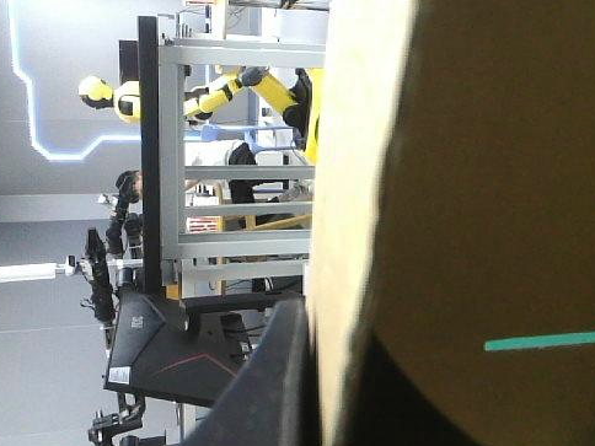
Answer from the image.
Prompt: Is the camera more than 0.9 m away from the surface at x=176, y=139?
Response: yes

